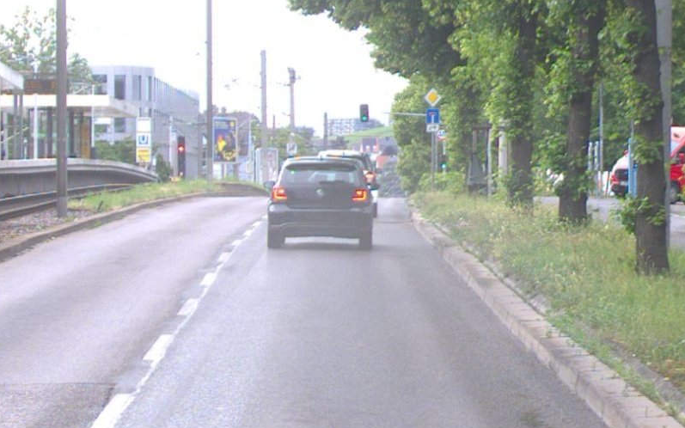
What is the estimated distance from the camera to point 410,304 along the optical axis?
3068cm

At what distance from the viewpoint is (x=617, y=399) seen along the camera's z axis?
786 inches

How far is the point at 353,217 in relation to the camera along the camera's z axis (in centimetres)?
4520

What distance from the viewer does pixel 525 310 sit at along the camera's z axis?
30.1m

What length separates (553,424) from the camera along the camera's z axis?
18.6 m

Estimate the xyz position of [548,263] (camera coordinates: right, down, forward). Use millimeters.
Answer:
(2339, 561, 33391)

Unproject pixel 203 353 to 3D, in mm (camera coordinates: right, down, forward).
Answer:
(-1109, 1107, 23537)

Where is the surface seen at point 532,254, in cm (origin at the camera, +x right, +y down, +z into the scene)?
(234, 50, 3626)

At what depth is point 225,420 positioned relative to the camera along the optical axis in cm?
1840

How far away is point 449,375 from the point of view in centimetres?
2224

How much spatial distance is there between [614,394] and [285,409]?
2.41 metres

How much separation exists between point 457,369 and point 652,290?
4.75m

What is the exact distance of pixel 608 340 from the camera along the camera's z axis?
2324 centimetres

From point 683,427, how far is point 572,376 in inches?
199

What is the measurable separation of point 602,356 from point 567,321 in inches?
157

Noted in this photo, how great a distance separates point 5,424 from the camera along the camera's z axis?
1794cm
